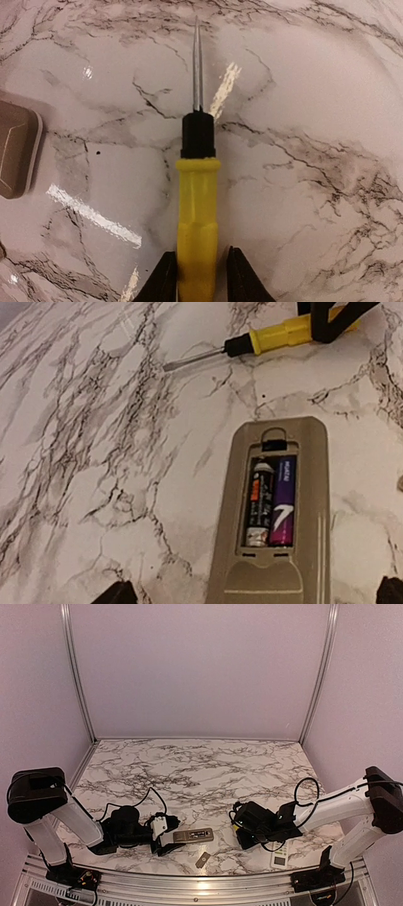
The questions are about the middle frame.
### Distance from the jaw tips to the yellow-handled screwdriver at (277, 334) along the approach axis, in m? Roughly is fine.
0.18 m.

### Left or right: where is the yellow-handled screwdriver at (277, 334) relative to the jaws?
Right.

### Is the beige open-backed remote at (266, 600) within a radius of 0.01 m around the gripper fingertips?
No.

